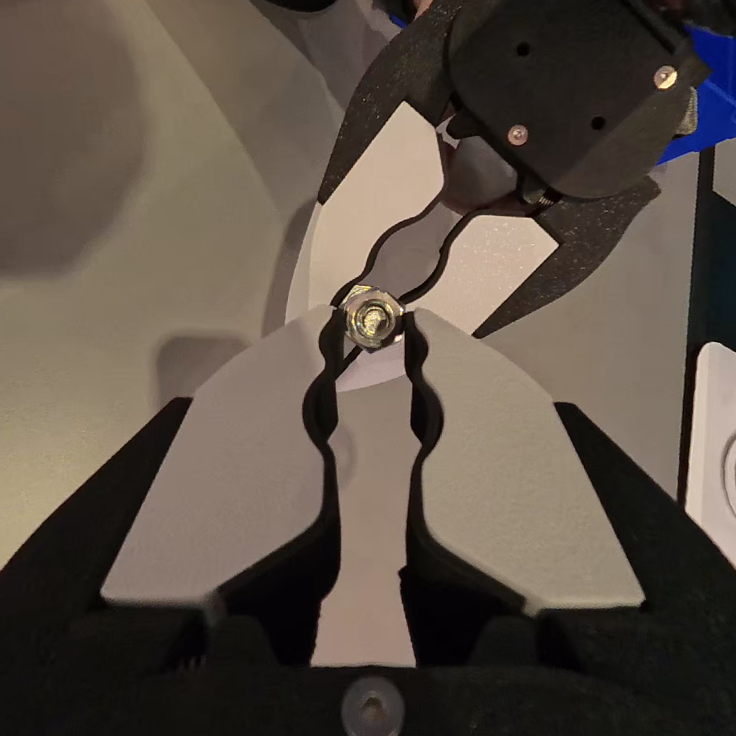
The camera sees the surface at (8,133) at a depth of 26 centimetres.
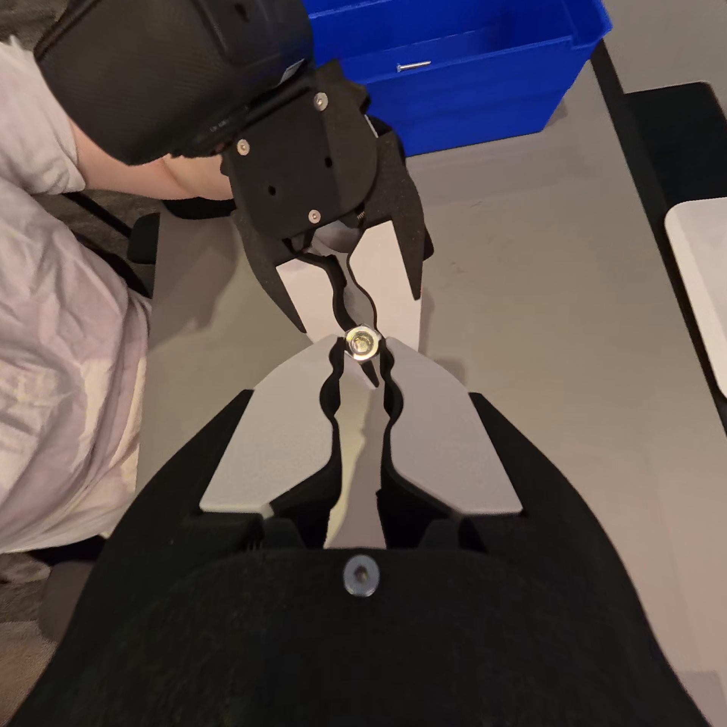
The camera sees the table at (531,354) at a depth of 31 centimetres.
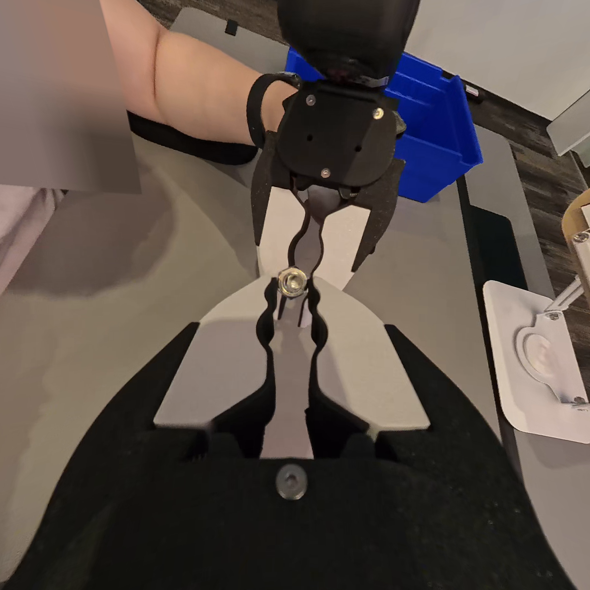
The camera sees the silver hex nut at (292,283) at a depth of 14 centimetres.
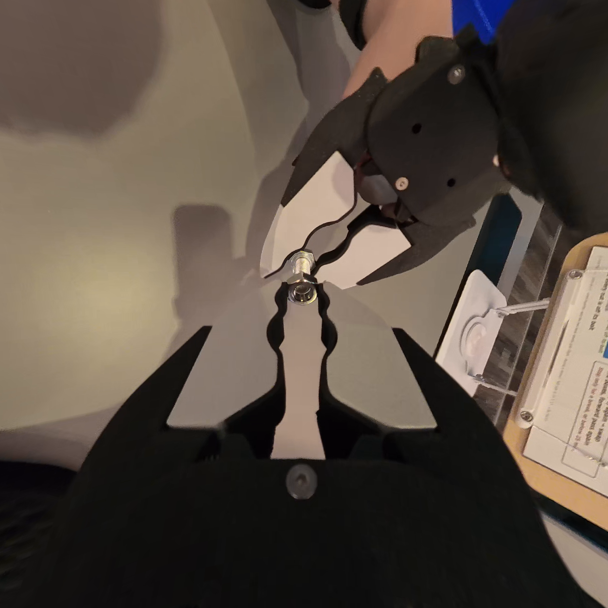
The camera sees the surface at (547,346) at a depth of 32 centimetres.
